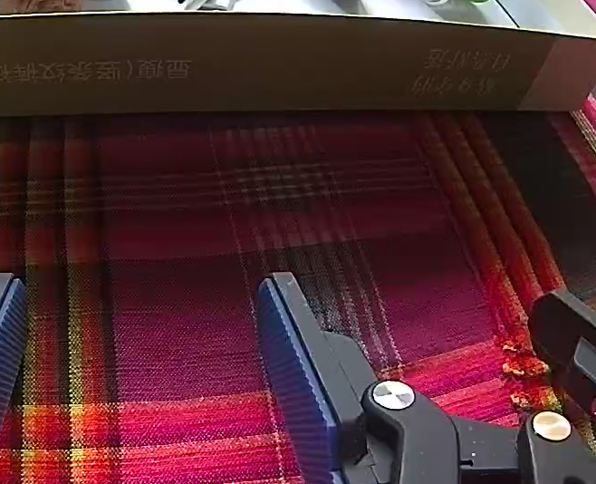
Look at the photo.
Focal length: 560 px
nearest to cam (the point at (356, 363)|the point at (283, 101)) - the point at (356, 363)
nearest to cam (the point at (248, 300)|the point at (75, 375)) - the point at (75, 375)
the point at (383, 64) distance to camera - 16 cm
the point at (399, 120) distance from viewpoint - 18 cm
the point at (529, 47) z distance from camera - 17 cm
point-to-point distance the point at (529, 47)–the point at (399, 120) - 5 cm
